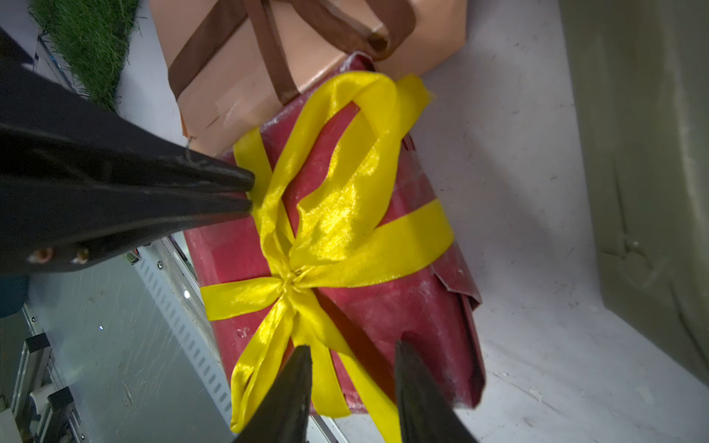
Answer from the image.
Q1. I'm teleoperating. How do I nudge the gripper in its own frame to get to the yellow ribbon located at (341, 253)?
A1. 4 millimeters to the left, 32 millimeters up, 19 millimeters forward

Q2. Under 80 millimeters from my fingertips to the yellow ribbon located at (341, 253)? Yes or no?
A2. yes

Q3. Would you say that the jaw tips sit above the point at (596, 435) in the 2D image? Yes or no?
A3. yes

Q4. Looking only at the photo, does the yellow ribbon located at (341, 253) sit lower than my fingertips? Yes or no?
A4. no

